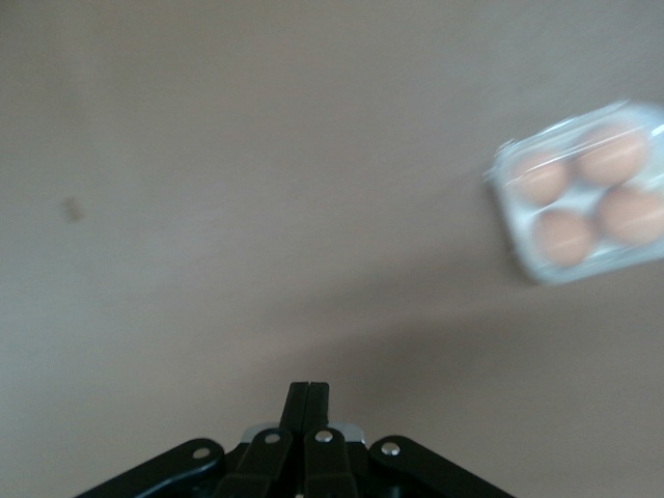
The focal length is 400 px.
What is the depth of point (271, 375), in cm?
43.7
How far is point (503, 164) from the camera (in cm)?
29.0
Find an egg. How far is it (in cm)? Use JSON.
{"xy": [630, 213], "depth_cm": 25.6}
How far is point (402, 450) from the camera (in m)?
0.107
